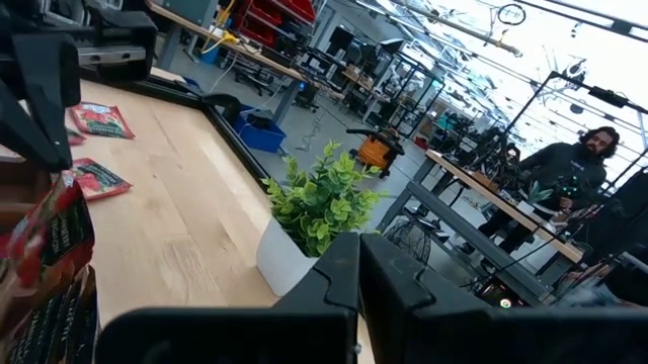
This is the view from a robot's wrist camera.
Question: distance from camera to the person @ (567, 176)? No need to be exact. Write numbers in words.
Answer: seven feet

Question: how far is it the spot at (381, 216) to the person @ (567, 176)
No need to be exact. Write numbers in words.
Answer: five feet

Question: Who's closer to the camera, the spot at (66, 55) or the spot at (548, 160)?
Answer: the spot at (66, 55)

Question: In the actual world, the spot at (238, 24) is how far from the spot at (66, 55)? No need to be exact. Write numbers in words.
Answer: thirteen feet

